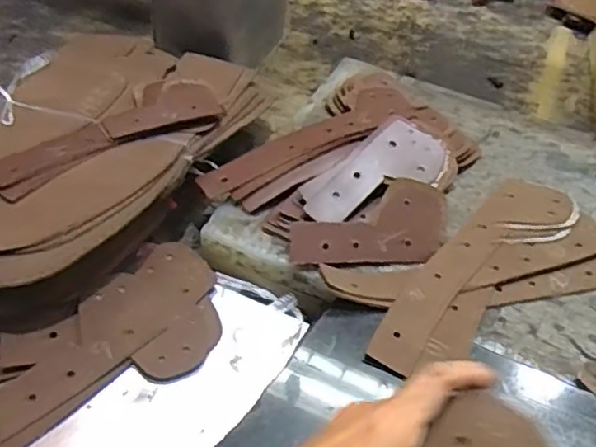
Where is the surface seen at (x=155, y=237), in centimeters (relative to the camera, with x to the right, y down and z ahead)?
(-12.1, 1.2, 52.2)

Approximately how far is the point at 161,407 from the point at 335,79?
0.375m

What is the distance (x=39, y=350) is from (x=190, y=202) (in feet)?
0.591

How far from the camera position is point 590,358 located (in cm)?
42.8

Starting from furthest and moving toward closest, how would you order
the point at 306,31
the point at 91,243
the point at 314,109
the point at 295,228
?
the point at 306,31 > the point at 314,109 > the point at 295,228 > the point at 91,243

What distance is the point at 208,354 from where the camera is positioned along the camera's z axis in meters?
0.452

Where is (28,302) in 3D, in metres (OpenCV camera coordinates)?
(-0.194, 0.057, 0.444)

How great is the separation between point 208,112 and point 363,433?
34.4 centimetres

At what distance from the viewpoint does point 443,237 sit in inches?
19.61

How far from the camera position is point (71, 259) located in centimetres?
41.5

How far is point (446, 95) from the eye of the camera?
646 millimetres

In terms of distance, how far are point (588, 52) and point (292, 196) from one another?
0.539m

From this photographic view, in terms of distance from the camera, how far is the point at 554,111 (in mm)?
710

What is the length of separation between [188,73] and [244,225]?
183 millimetres

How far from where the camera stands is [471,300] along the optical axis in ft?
1.472

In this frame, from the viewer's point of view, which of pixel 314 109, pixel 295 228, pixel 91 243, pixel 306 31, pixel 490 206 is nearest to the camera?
pixel 91 243

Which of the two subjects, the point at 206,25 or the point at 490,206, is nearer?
the point at 490,206

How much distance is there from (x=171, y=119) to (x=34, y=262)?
16.9 centimetres

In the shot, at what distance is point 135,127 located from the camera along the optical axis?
0.504m

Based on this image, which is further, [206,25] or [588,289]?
[206,25]

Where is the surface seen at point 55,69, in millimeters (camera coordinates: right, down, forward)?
(-222, -141, 566)

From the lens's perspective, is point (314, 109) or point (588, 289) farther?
point (314, 109)

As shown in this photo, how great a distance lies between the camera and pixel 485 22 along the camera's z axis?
0.861 m
